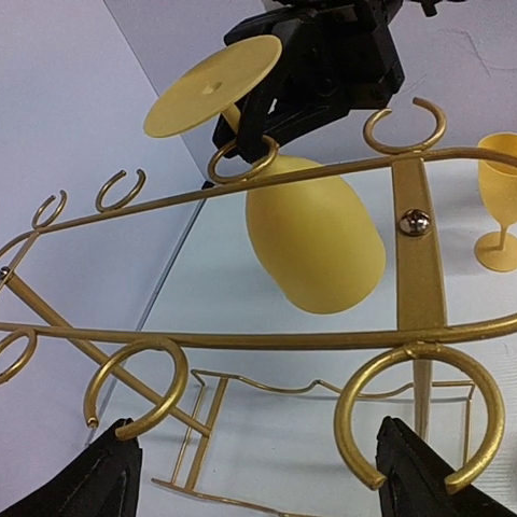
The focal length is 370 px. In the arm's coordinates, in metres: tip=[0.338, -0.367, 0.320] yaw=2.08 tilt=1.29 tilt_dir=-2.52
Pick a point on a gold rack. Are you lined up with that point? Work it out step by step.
Gold rack: at (423, 333)
Where the gripper would land if it went straight down: (375, 516)
Offset right in the picture ≈ 0.048 m
Offset up in the picture ≈ 0.010 m
Picture right, in the arm's axes = (cos(yaw), sin(yaw)) = (cos(2.08), sin(2.08)) = (-0.487, 0.873)
Picture up, in the arm's axes = (-sin(yaw), cos(yaw)) = (-0.873, -0.487)
Move = offset right * picture right + offset up * picture up = 0.048 * (-0.487, 0.873) + 0.010 * (-0.873, -0.487) = (-0.032, 0.037) m
Goal = tip + move = (0.338, -0.367) + (-0.032, 0.037) = (0.306, -0.330) m
Length of the move = sqrt((-0.032)^2 + 0.037^2) = 0.049 m
Lined up (within 0.02 m)? 0.049 >= 0.02, so no
